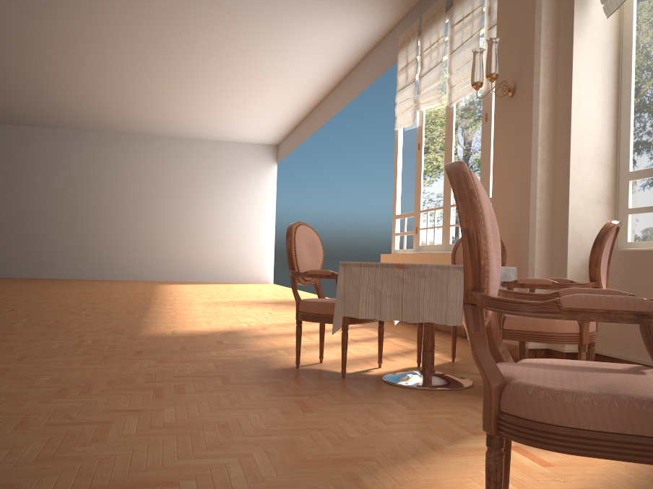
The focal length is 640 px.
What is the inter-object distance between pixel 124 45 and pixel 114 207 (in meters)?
7.95

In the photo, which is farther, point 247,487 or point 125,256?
point 125,256

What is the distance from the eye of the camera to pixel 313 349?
4886 millimetres

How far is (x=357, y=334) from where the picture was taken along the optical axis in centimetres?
602

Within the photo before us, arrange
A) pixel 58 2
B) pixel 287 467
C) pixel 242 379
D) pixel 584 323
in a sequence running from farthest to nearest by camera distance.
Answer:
pixel 58 2 > pixel 242 379 > pixel 584 323 > pixel 287 467

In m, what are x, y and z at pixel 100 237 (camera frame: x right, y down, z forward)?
(-6.08, -0.18, 17.29)

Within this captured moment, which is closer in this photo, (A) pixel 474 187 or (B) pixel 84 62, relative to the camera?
(A) pixel 474 187

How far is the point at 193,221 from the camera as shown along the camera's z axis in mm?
17888

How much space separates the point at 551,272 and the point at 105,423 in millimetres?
3015

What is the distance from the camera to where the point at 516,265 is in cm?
445

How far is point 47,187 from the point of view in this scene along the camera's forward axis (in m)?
17.0

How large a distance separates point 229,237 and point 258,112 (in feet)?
15.6

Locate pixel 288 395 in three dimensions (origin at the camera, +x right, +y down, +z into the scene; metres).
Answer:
(-0.19, 0.75, 3.18)

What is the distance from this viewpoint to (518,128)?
451cm

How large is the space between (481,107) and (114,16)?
556 cm

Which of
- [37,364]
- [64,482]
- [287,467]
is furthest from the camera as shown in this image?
[37,364]

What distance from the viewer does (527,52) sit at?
14.5 ft

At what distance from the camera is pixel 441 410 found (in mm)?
2951

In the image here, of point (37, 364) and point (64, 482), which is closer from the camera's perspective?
point (64, 482)

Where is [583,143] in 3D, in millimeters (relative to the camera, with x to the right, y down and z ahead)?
(1675, -657, 4180)

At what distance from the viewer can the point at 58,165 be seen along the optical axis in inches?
672

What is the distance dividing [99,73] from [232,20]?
13.3ft

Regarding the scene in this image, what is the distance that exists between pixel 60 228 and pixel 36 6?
9344mm
